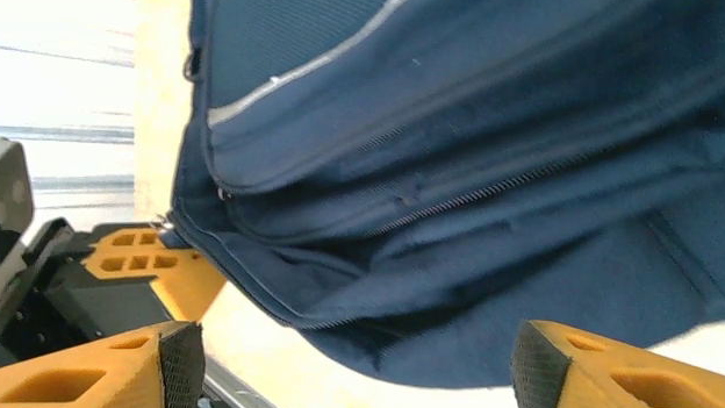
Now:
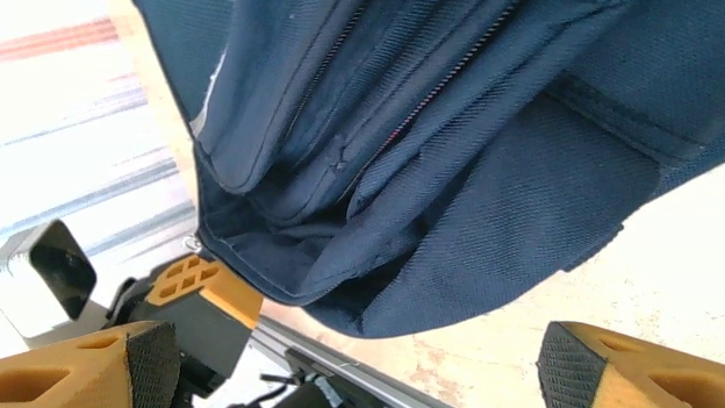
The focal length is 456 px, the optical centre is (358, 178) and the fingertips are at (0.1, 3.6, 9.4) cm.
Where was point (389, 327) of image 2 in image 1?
[408, 372]
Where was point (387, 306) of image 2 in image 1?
[421, 351]
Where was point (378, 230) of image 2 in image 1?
[446, 278]
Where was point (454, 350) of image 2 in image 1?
out of view
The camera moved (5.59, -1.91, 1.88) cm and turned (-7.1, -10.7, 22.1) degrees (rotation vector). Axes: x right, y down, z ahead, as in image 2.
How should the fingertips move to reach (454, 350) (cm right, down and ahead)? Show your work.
Match in image 1: out of view, so can't triangulate
Depth ~ 27.7 cm
Right of the camera = (x - centre x) * depth / focal length = (454 - 358) * 27.7 / 456 = 5.8 cm
Down from the camera = (y - centre y) * depth / focal length = (350 - 178) * 27.7 / 456 = 10.4 cm
From the fingertips = (right, down, depth) - fingertips = (5.8, 10.4, 27.7) - (0.1, 3.6, 9.4) = (5.7, 6.8, 18.3) cm
Between the fingers? no
